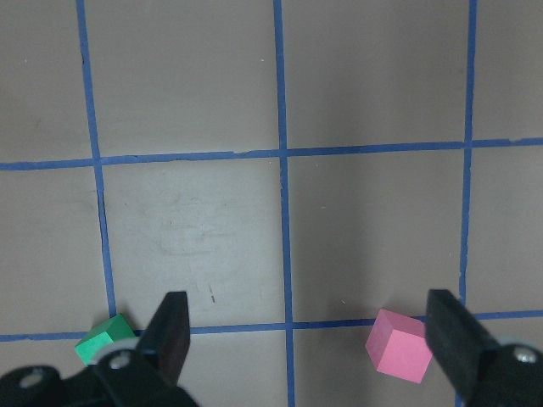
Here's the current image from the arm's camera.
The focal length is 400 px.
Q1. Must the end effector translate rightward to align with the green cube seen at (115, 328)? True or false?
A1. False

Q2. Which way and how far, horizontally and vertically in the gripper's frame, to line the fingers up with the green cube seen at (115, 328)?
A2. Left: 228 mm; down: 194 mm

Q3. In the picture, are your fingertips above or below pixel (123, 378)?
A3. Above

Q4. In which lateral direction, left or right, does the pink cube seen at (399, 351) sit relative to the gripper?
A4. Right

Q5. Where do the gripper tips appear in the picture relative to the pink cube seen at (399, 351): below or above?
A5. Above

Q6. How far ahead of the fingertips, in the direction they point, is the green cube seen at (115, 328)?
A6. 313 mm

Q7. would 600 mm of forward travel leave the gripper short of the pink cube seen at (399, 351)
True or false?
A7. False

